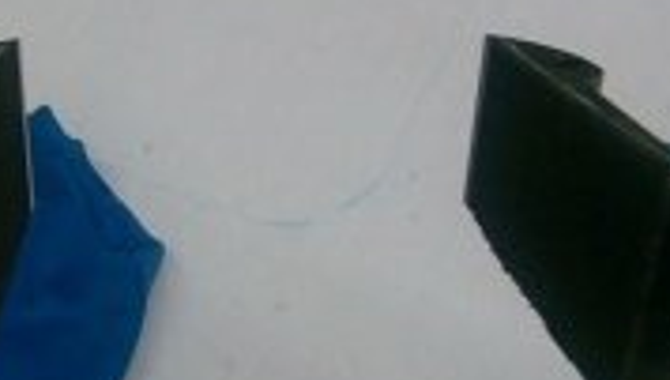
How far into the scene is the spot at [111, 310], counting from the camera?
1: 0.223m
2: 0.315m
1
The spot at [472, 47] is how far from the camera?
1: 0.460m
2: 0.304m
2
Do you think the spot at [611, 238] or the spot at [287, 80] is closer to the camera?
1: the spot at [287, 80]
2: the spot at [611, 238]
2
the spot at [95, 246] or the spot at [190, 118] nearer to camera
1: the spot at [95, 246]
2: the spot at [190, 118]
1
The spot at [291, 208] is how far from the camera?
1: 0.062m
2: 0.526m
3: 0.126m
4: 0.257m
4
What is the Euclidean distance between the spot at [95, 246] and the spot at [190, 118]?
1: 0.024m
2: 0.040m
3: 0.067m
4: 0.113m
3
